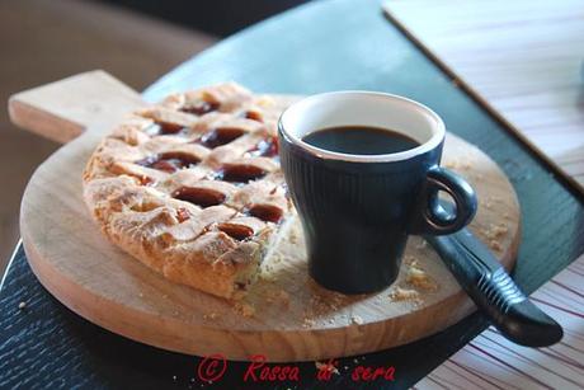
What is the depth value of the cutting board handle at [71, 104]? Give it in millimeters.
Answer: approx. 696 mm
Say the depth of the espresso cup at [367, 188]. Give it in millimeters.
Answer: approx. 487 mm
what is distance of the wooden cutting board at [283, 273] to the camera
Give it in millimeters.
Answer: approx. 538 mm
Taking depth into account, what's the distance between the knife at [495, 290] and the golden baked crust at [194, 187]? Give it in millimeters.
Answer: approx. 162 mm
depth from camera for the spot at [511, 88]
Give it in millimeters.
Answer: approx. 727 mm
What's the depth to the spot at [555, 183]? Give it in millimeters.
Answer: approx. 627 mm
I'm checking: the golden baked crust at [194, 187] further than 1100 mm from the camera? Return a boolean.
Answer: false
